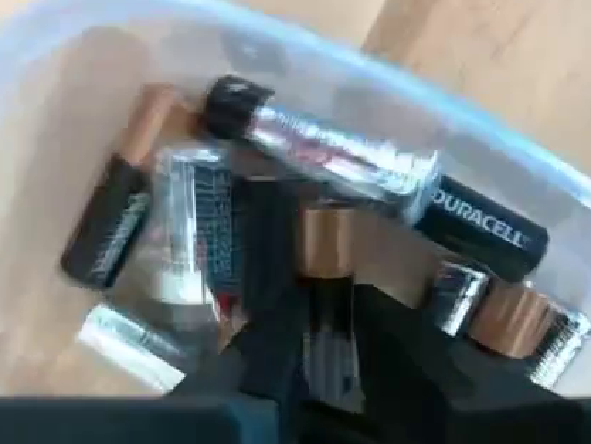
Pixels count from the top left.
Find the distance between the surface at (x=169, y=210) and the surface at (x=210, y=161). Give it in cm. 1.6
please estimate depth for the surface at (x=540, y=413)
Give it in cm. 4.0
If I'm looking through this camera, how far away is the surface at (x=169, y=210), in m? 0.115
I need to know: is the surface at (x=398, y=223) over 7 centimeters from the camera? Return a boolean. true
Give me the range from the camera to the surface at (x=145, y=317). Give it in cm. 11.9
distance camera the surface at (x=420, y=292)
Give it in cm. 11.4
